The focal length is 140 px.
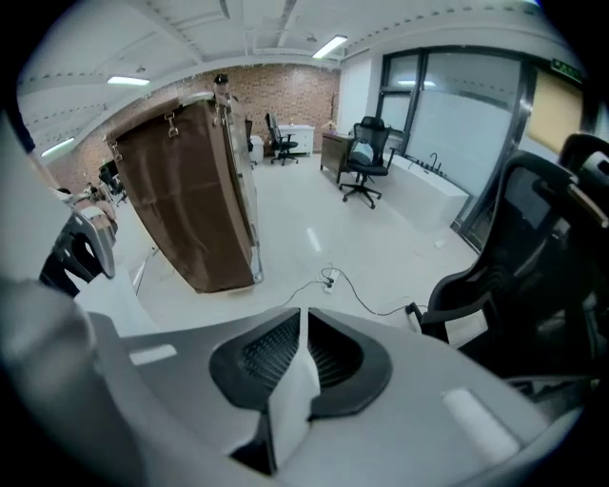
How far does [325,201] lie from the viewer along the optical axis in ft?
6.24

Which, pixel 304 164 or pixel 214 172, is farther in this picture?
pixel 304 164

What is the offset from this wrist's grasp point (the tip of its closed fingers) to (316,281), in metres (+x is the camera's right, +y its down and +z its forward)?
(0.085, 0.269, 0.946)

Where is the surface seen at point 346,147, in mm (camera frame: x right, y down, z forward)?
(572, -1267, 1786)

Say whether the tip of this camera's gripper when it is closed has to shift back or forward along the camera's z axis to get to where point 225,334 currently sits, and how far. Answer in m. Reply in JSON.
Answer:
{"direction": "back", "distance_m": 0.048}

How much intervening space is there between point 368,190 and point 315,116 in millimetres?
2970

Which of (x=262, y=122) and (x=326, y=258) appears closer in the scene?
(x=326, y=258)

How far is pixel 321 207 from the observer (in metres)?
1.77

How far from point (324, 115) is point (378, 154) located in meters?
2.70

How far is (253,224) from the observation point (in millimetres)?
993

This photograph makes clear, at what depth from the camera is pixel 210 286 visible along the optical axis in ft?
2.37

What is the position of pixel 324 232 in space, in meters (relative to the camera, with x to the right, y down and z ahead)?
(0.192, -0.057, 1.444)

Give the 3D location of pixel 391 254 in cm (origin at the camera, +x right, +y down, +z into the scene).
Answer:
(82.2, 15.6, 126.0)

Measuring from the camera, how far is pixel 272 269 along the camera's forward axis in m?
1.11

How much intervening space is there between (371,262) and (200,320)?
140.6 cm

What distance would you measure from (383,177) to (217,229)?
2.21 metres

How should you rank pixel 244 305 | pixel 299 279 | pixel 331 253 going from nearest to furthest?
pixel 244 305, pixel 299 279, pixel 331 253

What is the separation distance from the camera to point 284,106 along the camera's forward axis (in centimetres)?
287.2

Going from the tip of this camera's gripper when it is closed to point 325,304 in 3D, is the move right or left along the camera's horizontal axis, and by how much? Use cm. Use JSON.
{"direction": "right", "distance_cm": 14.2}

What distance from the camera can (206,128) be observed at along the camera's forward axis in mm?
294

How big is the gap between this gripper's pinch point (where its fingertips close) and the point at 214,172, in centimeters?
47.2

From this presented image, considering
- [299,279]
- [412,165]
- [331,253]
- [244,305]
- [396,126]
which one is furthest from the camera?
[396,126]

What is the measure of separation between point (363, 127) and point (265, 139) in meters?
2.76

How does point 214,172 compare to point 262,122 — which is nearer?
point 214,172

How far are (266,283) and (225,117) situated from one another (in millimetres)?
999

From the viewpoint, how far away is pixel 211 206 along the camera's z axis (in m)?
0.45

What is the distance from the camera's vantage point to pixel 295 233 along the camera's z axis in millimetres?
1414
